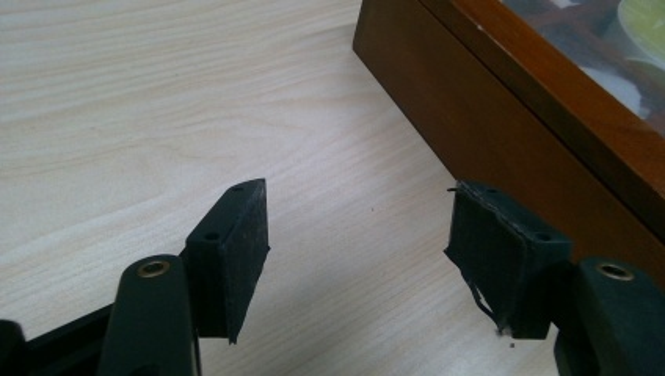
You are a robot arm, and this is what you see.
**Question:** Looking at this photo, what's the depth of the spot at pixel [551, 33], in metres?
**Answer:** Its depth is about 0.150 m.

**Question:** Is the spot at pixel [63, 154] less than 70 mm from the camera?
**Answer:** no

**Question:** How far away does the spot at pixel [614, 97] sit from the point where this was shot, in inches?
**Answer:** The spot at pixel [614, 97] sits about 4.6 in away.

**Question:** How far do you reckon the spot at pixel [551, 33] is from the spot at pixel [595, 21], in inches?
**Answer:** It's about 1.2 in.

